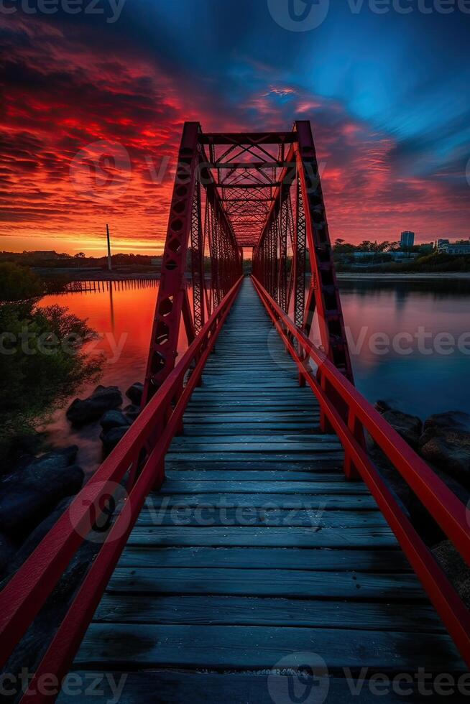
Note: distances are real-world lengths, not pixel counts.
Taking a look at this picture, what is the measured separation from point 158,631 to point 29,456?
9980mm

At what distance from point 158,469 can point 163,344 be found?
1697 mm

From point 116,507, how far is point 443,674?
9.14 feet

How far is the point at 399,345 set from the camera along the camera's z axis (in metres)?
28.7

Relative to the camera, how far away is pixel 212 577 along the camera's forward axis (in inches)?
98.7

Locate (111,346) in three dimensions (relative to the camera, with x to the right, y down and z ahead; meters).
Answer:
(-10.47, -0.46, 28.00)

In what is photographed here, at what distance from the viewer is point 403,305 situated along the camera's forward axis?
1997 inches

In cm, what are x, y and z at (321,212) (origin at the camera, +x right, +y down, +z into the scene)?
(149, -241, 568)

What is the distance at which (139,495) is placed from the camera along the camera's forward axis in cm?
266

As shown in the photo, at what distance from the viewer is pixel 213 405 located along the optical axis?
5984 mm

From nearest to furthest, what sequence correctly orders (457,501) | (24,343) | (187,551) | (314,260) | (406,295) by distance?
(457,501) → (187,551) → (314,260) → (24,343) → (406,295)

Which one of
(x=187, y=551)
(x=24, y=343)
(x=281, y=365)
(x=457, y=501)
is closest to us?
(x=457, y=501)

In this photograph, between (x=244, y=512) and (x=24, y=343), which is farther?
(x=24, y=343)

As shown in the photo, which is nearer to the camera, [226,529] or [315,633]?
[315,633]

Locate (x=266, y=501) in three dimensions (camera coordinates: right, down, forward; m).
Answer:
(0.33, 1.53, 3.38)

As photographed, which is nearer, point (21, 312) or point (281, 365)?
point (281, 365)

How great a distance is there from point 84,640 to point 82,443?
1066cm

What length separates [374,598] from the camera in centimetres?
231

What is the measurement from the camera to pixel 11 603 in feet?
3.99

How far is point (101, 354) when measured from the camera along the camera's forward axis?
973 inches

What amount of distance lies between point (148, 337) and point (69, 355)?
1160cm

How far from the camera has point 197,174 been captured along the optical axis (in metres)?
7.20

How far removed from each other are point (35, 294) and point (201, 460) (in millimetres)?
41911
